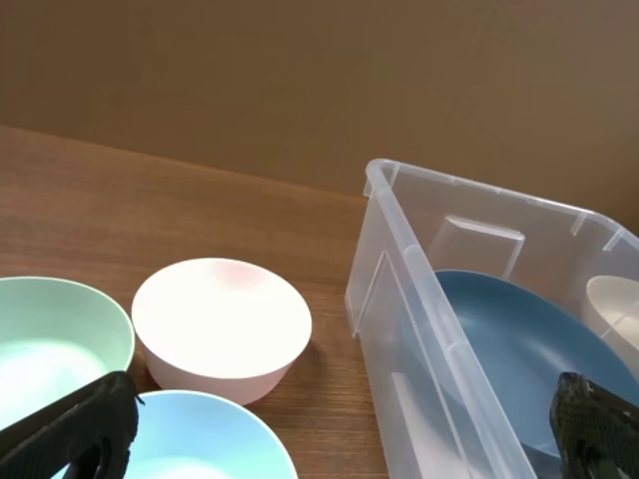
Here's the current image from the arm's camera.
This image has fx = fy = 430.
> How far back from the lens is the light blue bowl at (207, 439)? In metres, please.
0.243 m
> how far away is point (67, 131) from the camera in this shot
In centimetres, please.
56.3 cm
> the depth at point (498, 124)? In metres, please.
0.605 m
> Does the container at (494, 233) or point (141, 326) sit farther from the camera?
the container at (494, 233)
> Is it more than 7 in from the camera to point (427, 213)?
yes
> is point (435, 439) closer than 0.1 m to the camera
no
